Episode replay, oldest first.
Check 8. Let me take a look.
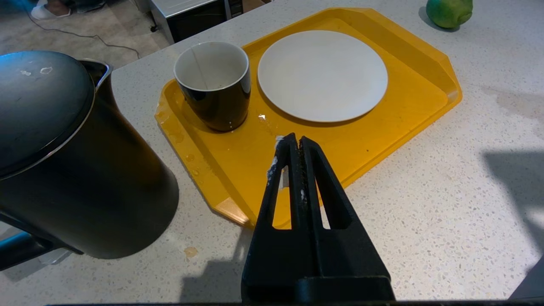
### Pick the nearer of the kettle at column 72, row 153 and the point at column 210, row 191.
The kettle at column 72, row 153

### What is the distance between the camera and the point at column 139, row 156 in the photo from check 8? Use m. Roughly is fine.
Around 0.27 meters

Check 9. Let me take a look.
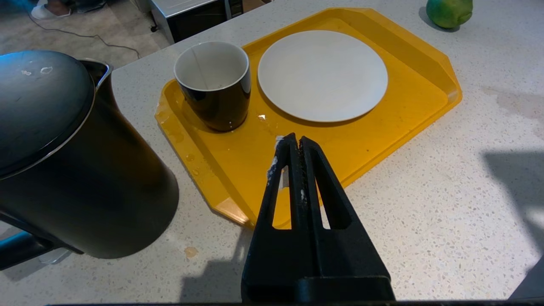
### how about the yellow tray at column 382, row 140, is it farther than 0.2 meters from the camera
Yep

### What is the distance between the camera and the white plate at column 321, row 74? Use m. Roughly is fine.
Around 0.45 meters

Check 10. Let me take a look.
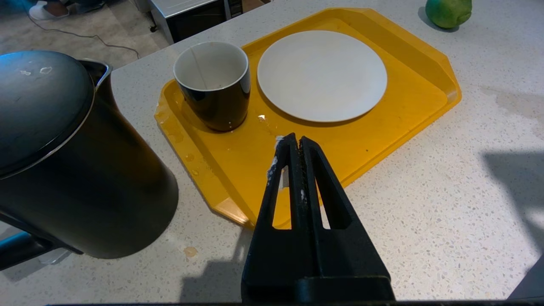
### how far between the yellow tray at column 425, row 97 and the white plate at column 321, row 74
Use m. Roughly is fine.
Around 0.17 meters

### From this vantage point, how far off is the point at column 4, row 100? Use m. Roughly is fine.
Around 0.19 meters

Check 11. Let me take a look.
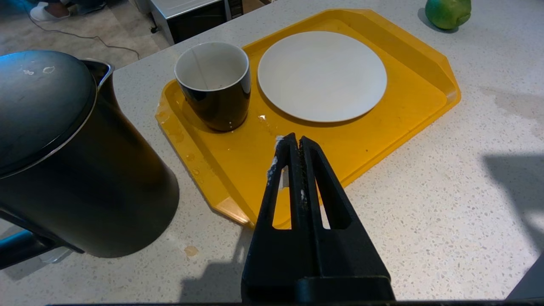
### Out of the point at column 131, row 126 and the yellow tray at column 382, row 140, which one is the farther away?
The yellow tray at column 382, row 140

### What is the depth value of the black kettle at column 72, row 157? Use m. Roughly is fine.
Around 0.19 meters

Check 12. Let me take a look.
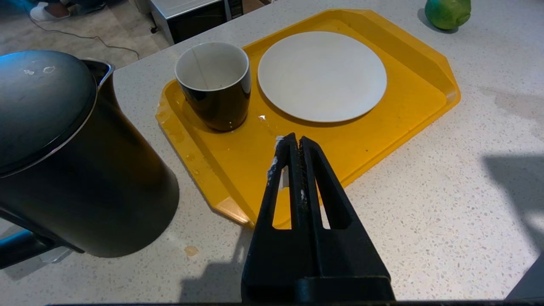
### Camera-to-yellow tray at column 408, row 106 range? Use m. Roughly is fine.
Around 0.43 meters

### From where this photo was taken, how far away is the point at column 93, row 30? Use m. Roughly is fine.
Around 1.95 meters

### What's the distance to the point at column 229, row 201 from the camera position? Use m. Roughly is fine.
Around 0.32 meters

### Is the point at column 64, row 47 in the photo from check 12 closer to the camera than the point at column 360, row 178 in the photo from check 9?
Nope

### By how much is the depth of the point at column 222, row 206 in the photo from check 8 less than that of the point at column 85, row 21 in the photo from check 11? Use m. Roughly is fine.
1.70 meters

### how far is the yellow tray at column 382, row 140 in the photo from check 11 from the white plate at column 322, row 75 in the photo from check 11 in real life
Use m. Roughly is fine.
Around 0.15 meters

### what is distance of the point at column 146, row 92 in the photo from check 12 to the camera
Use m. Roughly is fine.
Around 0.45 meters

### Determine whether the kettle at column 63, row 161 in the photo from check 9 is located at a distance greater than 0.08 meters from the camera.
Yep

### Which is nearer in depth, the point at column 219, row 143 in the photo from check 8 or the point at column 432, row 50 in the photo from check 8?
The point at column 219, row 143 in the photo from check 8

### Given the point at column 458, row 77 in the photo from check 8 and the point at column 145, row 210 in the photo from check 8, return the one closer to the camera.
The point at column 145, row 210 in the photo from check 8

